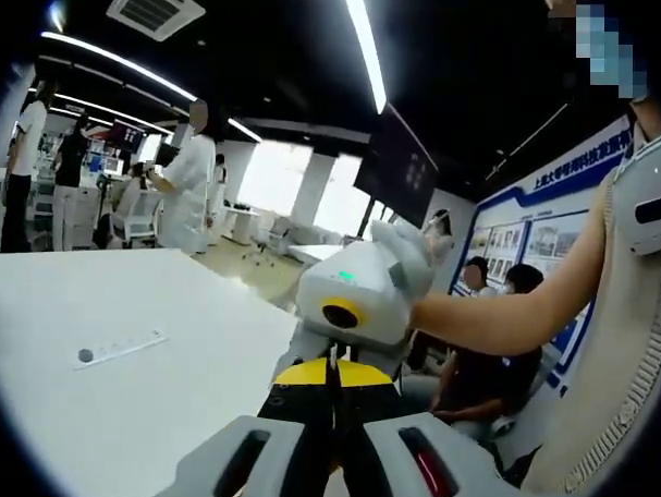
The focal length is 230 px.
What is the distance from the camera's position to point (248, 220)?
4.655m

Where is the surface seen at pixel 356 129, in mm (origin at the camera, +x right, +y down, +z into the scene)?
(473, -2189, 3811)

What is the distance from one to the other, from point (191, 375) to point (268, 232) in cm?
448.2

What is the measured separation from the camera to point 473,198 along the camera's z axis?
162.16 inches

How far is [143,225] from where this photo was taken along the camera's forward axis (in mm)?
1952

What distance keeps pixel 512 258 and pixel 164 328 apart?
2970 mm

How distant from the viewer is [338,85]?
8.592ft

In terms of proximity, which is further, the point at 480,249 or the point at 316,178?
the point at 316,178

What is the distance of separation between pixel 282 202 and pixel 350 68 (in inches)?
137.78

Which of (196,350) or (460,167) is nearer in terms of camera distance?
(196,350)

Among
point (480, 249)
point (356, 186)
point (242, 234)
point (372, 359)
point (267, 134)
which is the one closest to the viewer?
point (372, 359)

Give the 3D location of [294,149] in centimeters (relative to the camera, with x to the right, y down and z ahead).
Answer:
(-87.3, -238.7, 518.4)

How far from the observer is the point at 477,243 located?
339.5 centimetres

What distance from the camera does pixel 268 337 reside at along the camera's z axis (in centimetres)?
63.4

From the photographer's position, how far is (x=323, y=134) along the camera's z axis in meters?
4.098

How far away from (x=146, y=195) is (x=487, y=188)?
5.121 meters

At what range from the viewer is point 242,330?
61.6cm

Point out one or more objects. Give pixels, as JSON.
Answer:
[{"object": "small white strip", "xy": [120, 347]}]
